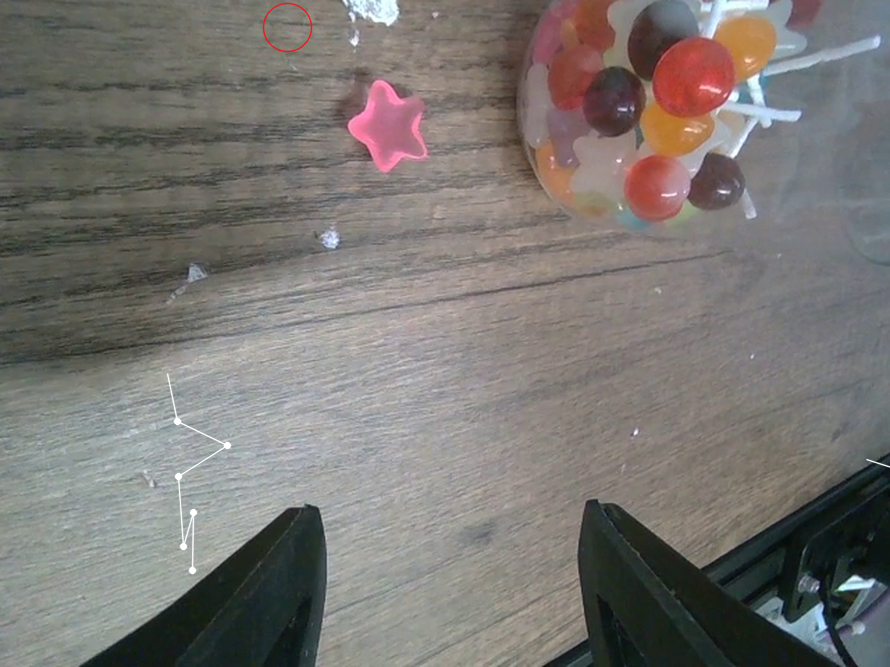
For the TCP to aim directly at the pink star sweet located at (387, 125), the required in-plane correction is 1.6 centimetres to the left and 6.3 centimetres up.
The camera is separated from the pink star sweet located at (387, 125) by 13.5 centimetres.
